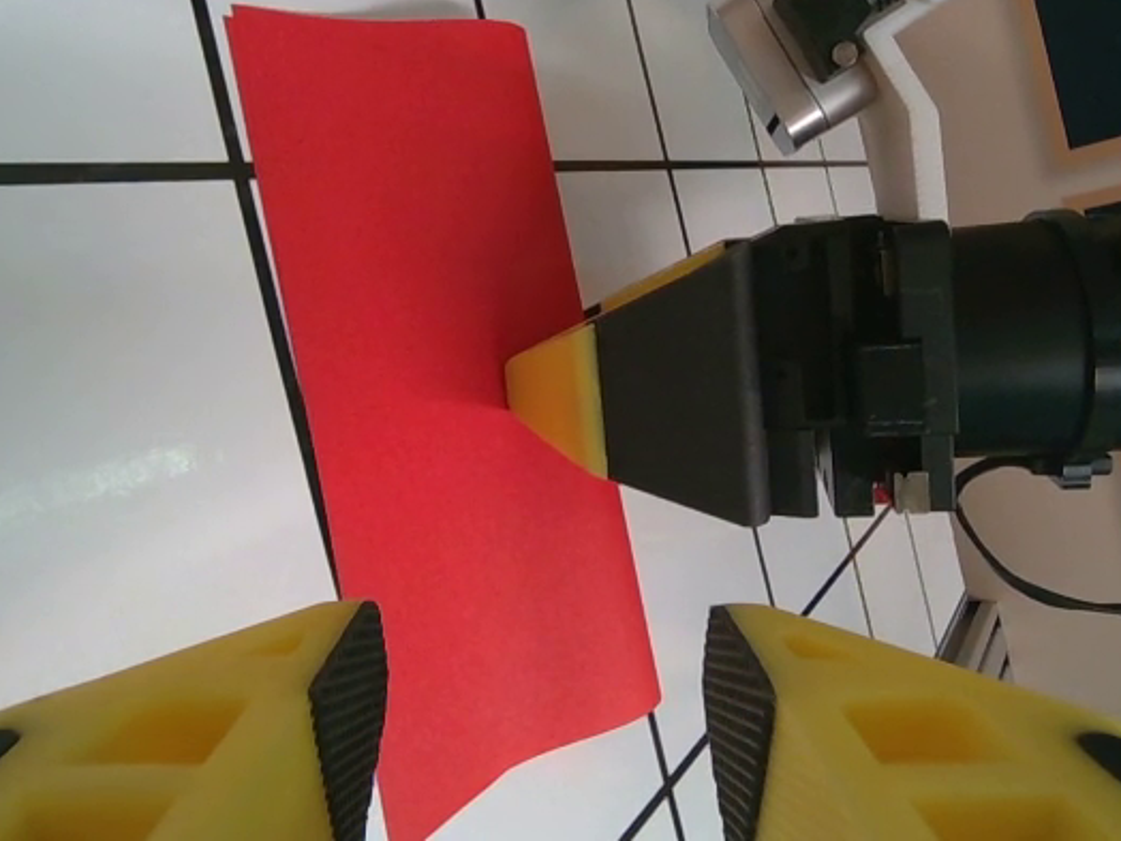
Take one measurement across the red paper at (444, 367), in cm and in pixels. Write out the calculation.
Physical size ≈ 19.6 cm
Endpoints: (375, 23), (523, 761)
Apparent size = √((523 − 375)² + (761 − 23)²) = 753 px
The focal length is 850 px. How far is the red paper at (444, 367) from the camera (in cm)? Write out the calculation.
Distance = focal length × physical size / apparent size = 850 × 19.6 / 753 = 22.1 cm
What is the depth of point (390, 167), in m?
0.22
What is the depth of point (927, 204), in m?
0.18
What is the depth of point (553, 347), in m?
0.20
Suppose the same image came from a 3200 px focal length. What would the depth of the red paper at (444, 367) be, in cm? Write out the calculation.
Distance = focal length × physical size / apparent size = 3200 × 19.6 / 753 = 83.3 cm
